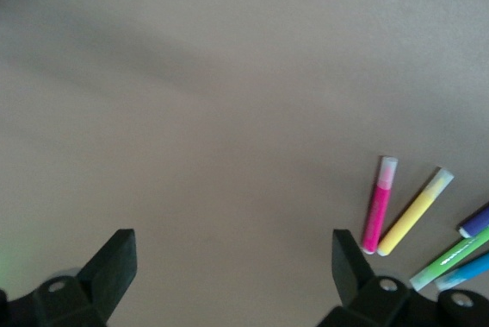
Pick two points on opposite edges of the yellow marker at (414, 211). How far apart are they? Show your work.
True span ≈ 13.0 cm
Edges: (379, 254), (448, 171)
Span in pixels = sqrt((448 - 379)^2 + (254 - 171)^2) = 108 px
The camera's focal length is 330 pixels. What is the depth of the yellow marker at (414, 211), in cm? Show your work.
Depth = focal length * true span / span in pixels = 330 * 13.0 / 108 = 39.7 cm
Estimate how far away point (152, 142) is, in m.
0.37
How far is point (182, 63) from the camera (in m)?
0.34
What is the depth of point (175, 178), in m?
0.39
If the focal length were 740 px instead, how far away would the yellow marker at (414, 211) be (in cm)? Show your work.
Depth = focal length * true span / span in pixels = 740 * 13.0 / 108 = 89.1 cm
